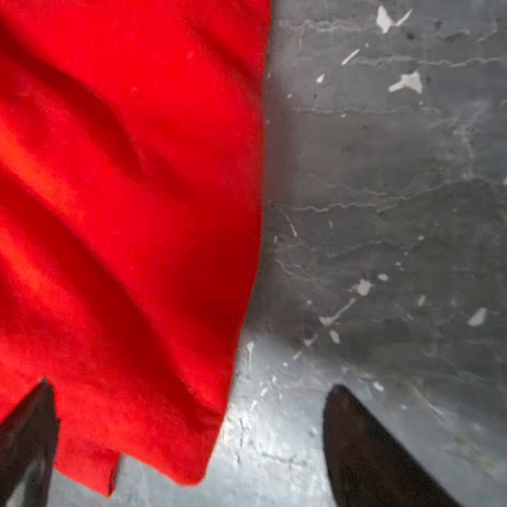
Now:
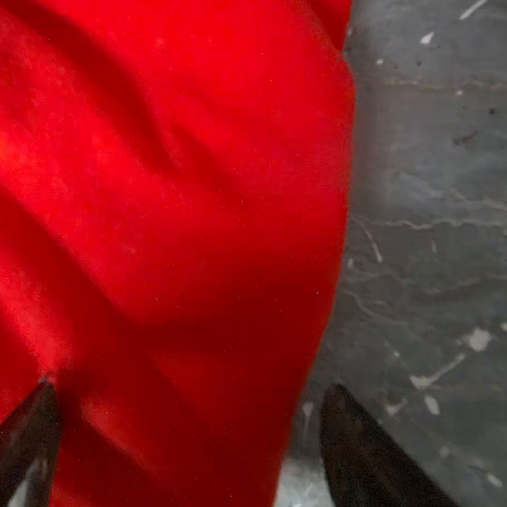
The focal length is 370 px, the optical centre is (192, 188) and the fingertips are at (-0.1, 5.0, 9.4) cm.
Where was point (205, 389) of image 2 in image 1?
[174, 334]
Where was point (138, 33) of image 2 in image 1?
[118, 83]
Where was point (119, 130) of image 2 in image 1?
[107, 150]
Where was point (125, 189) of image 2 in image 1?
[112, 191]
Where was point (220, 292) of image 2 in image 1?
[182, 263]
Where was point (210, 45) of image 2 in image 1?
[168, 90]
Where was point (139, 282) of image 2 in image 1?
[126, 255]
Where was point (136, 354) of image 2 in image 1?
[123, 310]
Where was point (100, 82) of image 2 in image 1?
[92, 119]
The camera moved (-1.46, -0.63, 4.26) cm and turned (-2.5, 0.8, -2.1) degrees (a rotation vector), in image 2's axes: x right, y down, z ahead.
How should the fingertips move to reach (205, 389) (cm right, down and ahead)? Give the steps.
Same point in image 1: (174, 334)
Lens distortion: small
With the camera's turn undone = (174, 334) rotated by (2.5, -0.8, 2.1) degrees = (164, 315)
Disparity in y = 315 - 389 = -74 px
Pixels from centre = 315 - 188 = 127 px
Depth = (focal length * move down - pixels from centre * move ahead) / disparity = (370 * (-0.63) - 127 * 4.26) / (-74) = (-233.1 - 541.02) / (-74) = -774.12 / (-74) = 10.5 cm
Right of the camera: about 0.4 cm
Down from the camera: about 5.3 cm
From the fingertips = (right, down, depth) - fingertips = (0.4, 5.3, 10.5) - (-0.1, 5.0, 9.4) = (0.5, 0.3, 1.1) cm
Between the fingers? maybe
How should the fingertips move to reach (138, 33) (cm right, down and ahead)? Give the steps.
Same point in image 1: (118, 83)
Lens distortion: small
With the camera's turn undone = (118, 83) rotated by (2.5, -0.8, 2.1) degrees = (116, 62)
Disparity in y = 62 - 33 = 29 px
Pixels from centre = 62 - 188 = -126 px
Depth = (focal length * move down - pixels from centre * move ahead) / disparity = (370 * (-0.63) - (-126) * 4.26) / 29 = (-233.1 - (-536.76)) / 29 = 303.66 / 29 = 10.5 cm
Right of the camera: about -1.5 cm
Down from the camera: about -4.1 cm
From the fingertips = (right, down, depth) - fingertips = (-1.5, -4.1, 10.5) - (-0.1, 5.0, 9.4) = (-1.4, -9.1, 1.1) cm
Between the fingers? no
